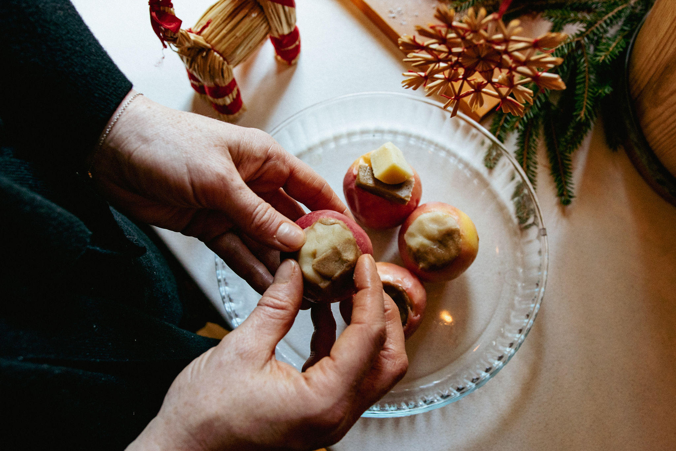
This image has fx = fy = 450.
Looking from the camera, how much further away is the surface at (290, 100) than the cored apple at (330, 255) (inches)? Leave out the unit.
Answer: 6.0
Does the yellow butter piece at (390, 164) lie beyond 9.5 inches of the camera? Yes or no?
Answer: Yes
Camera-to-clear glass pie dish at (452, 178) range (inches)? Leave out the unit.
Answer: 17.6
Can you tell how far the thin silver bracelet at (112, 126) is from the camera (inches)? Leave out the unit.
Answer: 11.9
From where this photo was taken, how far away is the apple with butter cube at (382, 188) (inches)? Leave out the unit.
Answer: 14.7
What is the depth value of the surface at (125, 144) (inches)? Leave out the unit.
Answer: 12.0
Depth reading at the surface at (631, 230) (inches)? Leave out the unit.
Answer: 16.5
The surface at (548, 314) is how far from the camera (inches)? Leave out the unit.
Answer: 16.0
